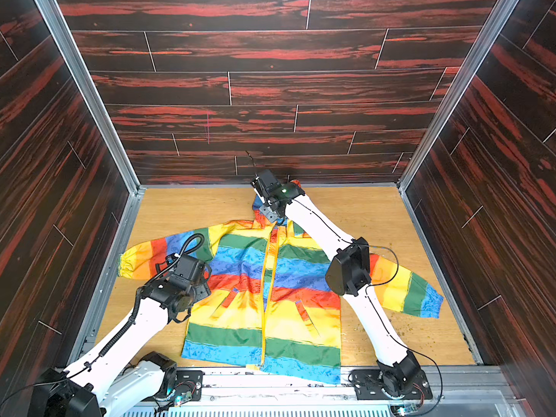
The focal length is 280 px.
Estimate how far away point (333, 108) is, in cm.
96.1
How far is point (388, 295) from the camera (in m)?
0.911
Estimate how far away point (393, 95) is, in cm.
93.8
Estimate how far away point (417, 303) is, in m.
0.900
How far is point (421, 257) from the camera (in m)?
1.016
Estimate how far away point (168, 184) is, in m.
1.268
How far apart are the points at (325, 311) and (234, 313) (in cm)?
28.9
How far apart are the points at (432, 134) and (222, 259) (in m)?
0.889
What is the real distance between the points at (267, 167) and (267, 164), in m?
0.017
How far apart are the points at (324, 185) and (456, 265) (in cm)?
56.3
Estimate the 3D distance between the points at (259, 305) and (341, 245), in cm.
38.4
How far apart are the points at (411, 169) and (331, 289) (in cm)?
76.2
